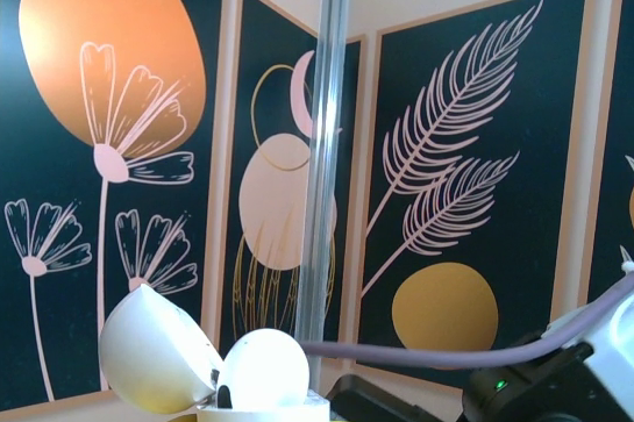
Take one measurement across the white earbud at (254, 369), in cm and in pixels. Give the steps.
Physical span ≈ 1.6 cm
Edges: (220, 369), (307, 369)
Apparent span = 307 − 220 = 87 px
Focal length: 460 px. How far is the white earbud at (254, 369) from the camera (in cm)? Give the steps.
Depth = focal length × physical span ÷ apparent span = 460 × 1.6 ÷ 87 = 8.5 cm
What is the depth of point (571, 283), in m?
0.647
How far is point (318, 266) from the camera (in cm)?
91.0
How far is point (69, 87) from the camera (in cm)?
53.6
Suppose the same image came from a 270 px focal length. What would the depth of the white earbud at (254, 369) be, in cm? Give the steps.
Depth = focal length × physical span ÷ apparent span = 270 × 1.6 ÷ 87 = 5.0 cm
